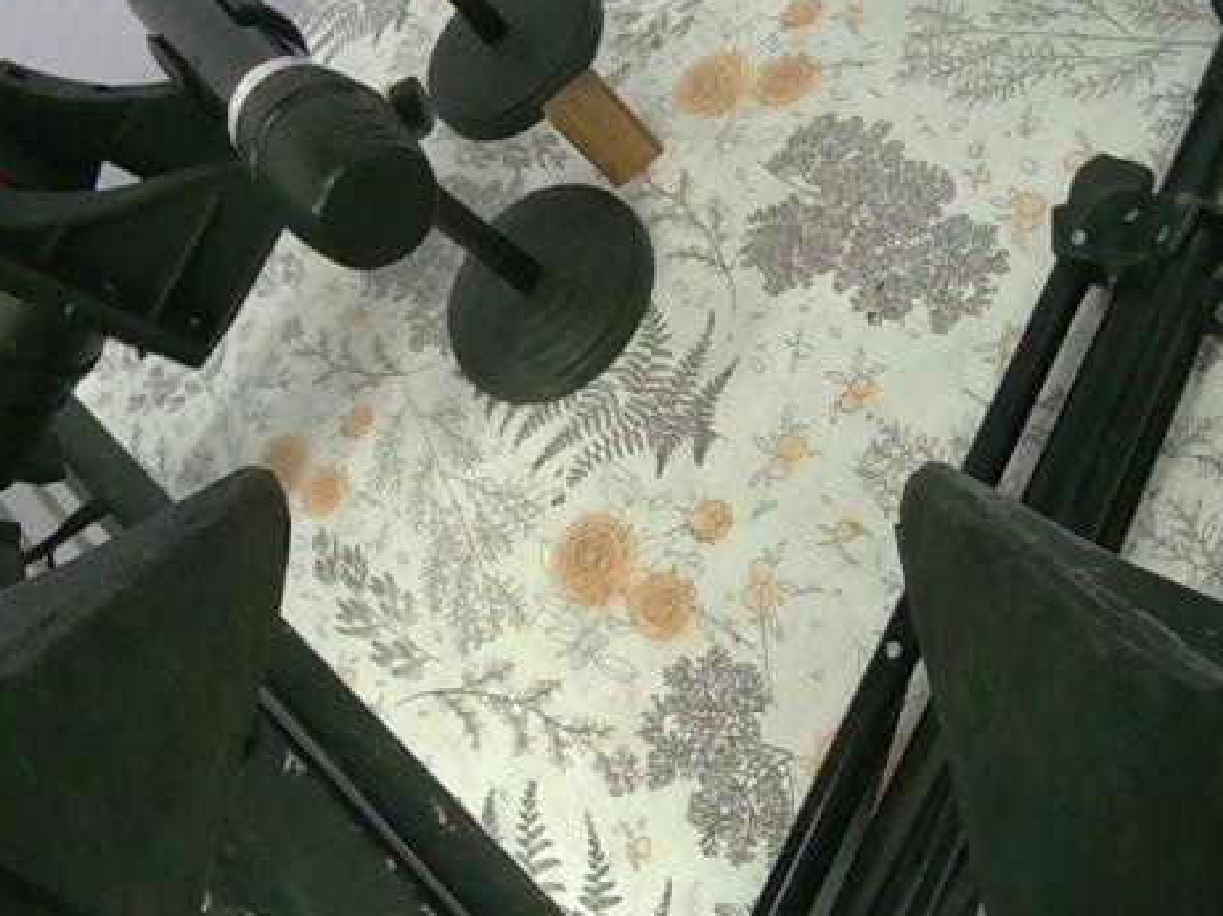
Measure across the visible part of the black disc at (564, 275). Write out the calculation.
Actual size ≈ 11.0 cm
Endpoints: (487, 389), (617, 200)
Size in the image = √((617 − 487)² + (389 − 200)²) = 229 px
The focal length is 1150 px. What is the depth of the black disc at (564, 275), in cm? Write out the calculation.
Depth = focal length × actual size ÷ size in the image = 1150 × 11.0 ÷ 229 = 55.2 cm
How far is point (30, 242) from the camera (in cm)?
37.9
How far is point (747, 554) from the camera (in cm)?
44.9
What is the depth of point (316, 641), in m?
0.55
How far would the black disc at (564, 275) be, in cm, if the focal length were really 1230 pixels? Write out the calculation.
Depth = focal length × actual size ÷ size in the image = 1230 × 11.0 ÷ 229 = 59.1 cm
